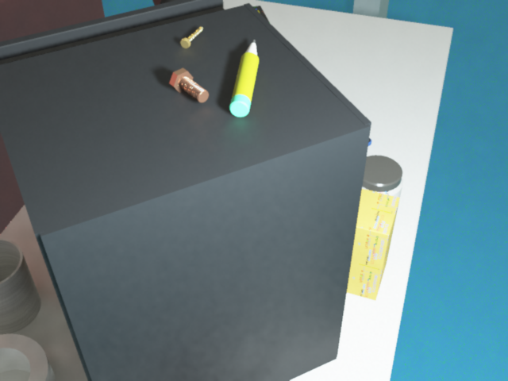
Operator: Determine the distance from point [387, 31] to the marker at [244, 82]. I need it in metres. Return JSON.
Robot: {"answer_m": 0.887}
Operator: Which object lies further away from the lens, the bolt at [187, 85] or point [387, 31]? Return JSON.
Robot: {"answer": "point [387, 31]"}
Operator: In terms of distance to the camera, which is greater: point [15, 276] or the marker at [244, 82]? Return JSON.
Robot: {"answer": "point [15, 276]"}
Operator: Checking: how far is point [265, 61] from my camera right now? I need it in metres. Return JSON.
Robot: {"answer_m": 0.620}
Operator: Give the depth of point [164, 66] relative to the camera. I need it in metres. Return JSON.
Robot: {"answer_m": 0.616}
